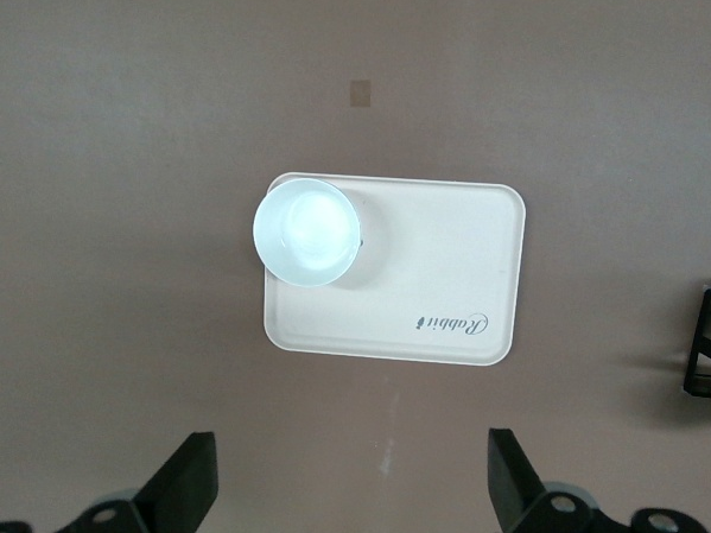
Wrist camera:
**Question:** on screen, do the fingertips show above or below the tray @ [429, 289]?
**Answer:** Below

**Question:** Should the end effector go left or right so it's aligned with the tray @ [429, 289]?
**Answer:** Right

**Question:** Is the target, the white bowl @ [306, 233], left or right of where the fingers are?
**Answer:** Left

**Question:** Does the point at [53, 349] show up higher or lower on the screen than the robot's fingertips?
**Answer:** Higher

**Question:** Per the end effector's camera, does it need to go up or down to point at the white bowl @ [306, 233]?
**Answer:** Up

